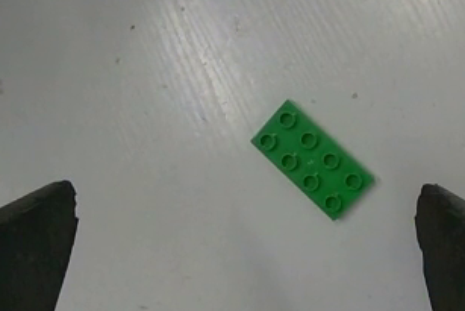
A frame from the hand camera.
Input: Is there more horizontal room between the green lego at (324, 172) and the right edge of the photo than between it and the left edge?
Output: no
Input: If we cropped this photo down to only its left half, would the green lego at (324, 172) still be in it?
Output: no
